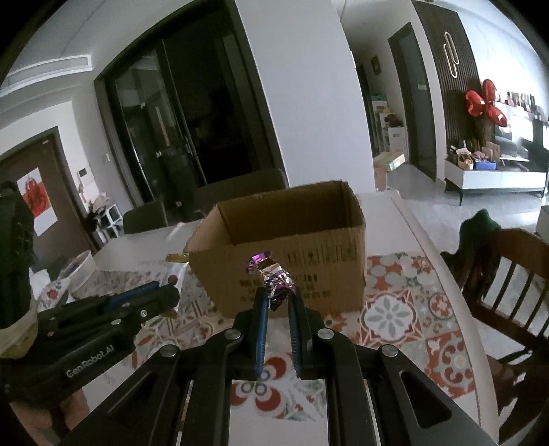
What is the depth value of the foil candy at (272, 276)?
approx. 12 cm
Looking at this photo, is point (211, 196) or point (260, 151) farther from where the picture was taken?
point (260, 151)
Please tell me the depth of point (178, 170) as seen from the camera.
approx. 164 cm
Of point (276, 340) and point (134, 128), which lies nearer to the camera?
point (276, 340)
